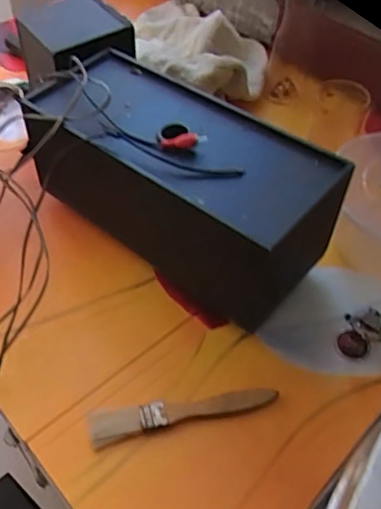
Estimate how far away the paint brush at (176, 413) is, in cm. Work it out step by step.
Edge pixels: (88, 436), (274, 389)
Physical size across the line of sight ≈ 15.4 cm
Apparent size = sqrt((274 - 88)^2 + (436 - 389)^2) = 192 px
Focal length ≈ 550 px
Distance from the camera = focal length * physical size / apparent size = 550 * 15.4 / 192 = 44.1 cm
